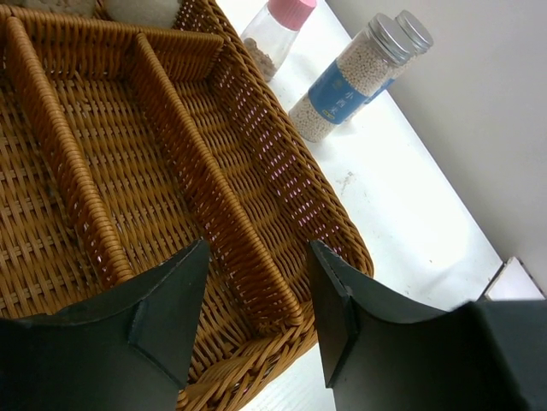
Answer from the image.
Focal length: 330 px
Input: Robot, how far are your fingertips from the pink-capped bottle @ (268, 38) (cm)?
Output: 32.0 cm
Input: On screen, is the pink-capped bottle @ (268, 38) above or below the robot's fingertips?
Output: above
